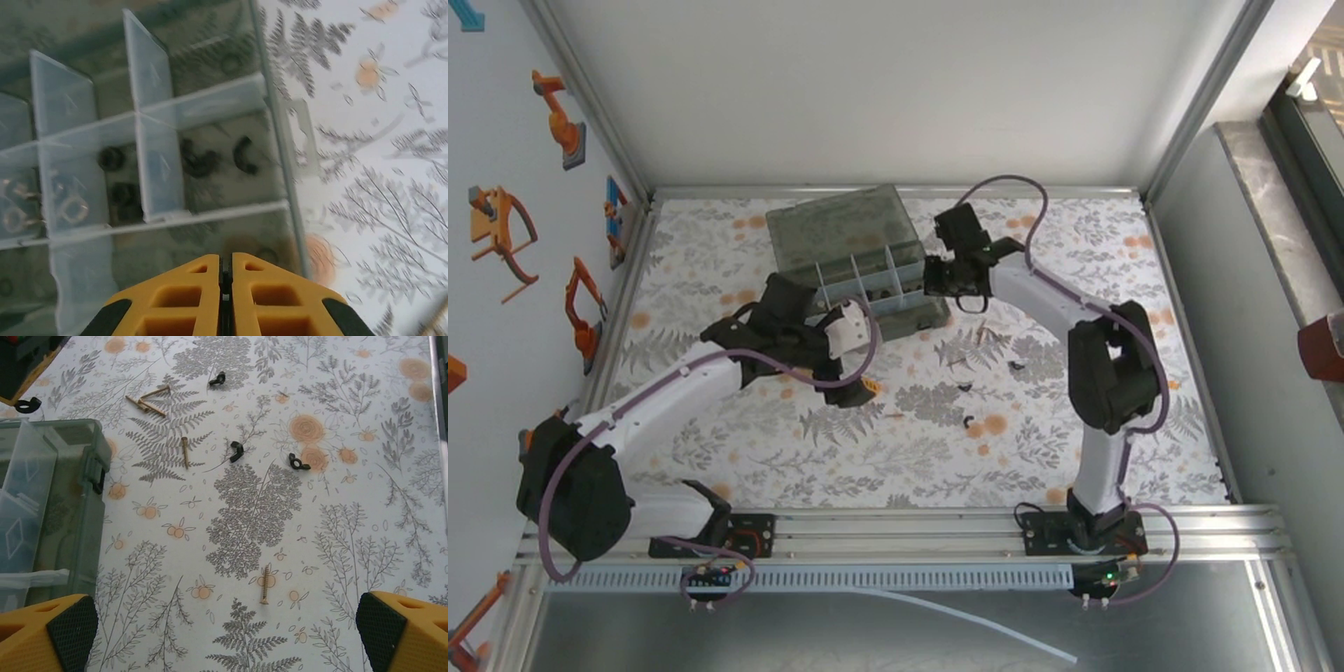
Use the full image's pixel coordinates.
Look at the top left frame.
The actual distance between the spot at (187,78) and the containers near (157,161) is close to 8 centimetres.
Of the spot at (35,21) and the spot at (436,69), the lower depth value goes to the spot at (436,69).
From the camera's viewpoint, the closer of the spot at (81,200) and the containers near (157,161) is the containers near (157,161).
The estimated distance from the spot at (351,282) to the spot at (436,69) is 14 centimetres.
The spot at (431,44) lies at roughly 17 centimetres from the camera.
